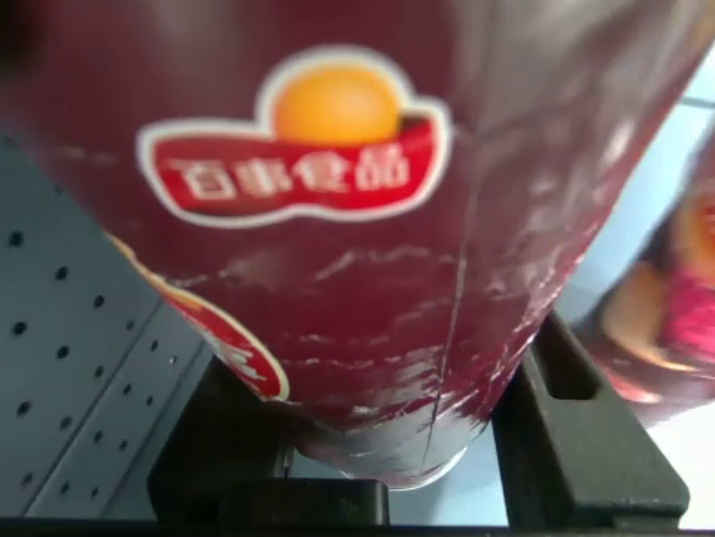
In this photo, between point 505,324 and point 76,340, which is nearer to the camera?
point 505,324

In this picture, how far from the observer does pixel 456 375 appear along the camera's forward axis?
0.064 meters

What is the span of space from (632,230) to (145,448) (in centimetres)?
31.2

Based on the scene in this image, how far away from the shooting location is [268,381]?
0.063 meters

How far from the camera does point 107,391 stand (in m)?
0.230

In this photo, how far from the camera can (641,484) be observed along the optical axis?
0.065m

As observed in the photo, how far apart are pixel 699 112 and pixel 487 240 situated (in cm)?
40.4

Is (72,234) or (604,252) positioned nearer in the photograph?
(72,234)

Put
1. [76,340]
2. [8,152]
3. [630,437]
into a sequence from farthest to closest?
[76,340] > [8,152] > [630,437]

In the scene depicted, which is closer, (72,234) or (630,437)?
(630,437)

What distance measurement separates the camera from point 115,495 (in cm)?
25.3

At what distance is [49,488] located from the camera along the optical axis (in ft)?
0.696

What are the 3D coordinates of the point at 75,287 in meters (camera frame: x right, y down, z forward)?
(-0.115, 0.008, 0.199)

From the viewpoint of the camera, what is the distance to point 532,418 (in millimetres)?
77

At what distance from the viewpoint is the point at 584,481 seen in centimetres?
6.5

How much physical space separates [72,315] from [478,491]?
0.673 feet

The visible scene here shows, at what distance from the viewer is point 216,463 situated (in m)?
0.072

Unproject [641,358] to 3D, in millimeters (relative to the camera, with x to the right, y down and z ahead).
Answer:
(123, 39, 216)

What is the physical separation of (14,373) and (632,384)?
0.851 feet

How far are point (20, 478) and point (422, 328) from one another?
0.219m

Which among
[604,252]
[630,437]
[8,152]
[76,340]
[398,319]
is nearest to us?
[398,319]

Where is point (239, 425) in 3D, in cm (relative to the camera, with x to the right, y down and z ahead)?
(-1.9, 2.5, 7.8)

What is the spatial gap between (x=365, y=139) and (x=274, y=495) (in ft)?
0.164
